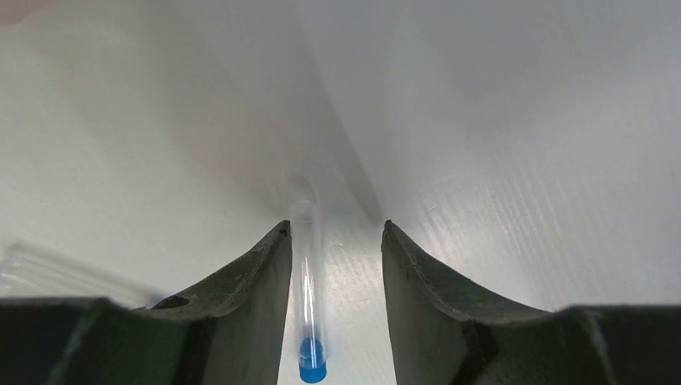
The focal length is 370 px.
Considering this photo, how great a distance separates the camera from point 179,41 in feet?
0.45

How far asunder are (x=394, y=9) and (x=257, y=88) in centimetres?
5.8

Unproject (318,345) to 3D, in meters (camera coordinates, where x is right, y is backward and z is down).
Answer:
(-0.010, -0.174, 0.071)

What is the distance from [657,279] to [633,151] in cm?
5.8

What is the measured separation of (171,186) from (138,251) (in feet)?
0.12

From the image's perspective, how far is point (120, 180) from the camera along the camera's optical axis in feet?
0.51

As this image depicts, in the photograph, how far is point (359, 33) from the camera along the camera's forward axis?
0.438 ft

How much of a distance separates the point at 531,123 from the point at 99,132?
0.558ft

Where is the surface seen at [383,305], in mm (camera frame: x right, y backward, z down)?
(19, -166, 50)

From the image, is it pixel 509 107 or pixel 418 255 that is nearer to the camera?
pixel 418 255

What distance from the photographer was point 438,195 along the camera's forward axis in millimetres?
150

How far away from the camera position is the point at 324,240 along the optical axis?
158mm

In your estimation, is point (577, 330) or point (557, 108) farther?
point (557, 108)

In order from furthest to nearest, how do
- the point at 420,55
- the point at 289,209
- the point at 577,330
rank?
the point at 289,209 → the point at 420,55 → the point at 577,330

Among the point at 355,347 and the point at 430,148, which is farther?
the point at 355,347

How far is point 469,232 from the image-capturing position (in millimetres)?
154

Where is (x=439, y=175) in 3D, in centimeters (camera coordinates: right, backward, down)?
(3.9, -14.7, -0.7)

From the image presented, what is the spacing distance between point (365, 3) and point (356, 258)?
100 millimetres

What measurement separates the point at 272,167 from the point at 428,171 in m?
0.06

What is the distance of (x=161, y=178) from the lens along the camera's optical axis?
154 millimetres

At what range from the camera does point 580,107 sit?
0.14m

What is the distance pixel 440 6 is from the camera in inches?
5.09

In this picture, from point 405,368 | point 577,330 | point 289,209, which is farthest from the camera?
point 289,209
